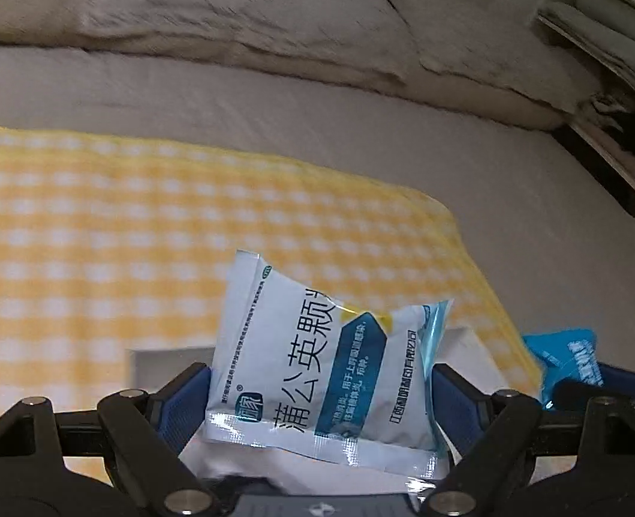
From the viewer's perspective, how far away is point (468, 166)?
2.798 feet

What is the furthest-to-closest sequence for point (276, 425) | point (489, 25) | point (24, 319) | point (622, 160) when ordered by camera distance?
point (622, 160), point (489, 25), point (24, 319), point (276, 425)

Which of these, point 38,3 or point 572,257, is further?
point 572,257

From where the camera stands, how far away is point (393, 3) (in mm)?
1056

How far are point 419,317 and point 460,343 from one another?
0.311m

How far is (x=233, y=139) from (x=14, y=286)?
13.93 inches

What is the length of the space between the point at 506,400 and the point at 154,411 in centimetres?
8.8

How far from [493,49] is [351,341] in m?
1.217

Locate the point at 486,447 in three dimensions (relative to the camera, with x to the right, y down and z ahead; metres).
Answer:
(0.033, 0.036, 0.077)

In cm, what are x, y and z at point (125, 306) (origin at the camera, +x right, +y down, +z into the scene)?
(-15.6, 3.8, 33.9)

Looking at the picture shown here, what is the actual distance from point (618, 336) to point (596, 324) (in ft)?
0.200

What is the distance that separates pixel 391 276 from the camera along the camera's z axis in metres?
0.508

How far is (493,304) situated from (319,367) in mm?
489

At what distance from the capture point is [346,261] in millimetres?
493

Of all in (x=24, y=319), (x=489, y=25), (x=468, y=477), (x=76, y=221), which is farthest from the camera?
(x=489, y=25)

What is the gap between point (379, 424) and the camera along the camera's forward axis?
0.124 metres

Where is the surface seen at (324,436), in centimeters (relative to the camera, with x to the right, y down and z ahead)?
(0.2, 5.2, 12.4)

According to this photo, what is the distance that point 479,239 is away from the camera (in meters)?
0.666

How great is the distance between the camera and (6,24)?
0.502 meters

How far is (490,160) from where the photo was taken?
36.73 inches

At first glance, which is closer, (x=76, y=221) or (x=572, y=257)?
(x=76, y=221)

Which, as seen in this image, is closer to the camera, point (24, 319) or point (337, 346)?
point (337, 346)

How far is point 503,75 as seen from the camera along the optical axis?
3.599 ft
